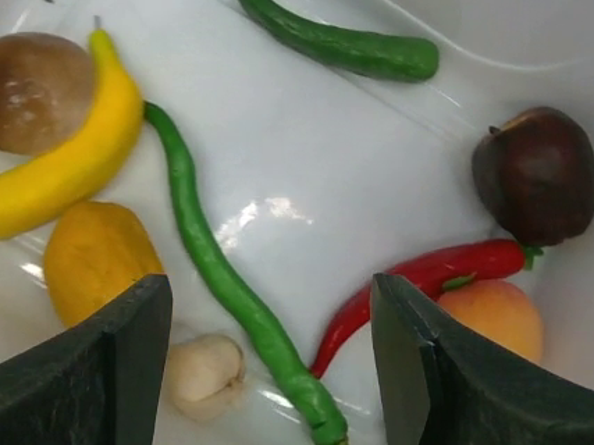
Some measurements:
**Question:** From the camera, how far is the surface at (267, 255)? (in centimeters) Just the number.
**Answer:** 38

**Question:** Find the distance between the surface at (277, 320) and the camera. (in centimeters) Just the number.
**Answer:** 36

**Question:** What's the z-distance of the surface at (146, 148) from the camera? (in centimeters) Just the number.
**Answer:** 37

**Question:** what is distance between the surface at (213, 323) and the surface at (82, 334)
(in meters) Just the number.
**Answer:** 0.27

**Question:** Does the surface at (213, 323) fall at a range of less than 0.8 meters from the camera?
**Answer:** yes

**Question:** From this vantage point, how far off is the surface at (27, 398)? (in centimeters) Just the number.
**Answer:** 8

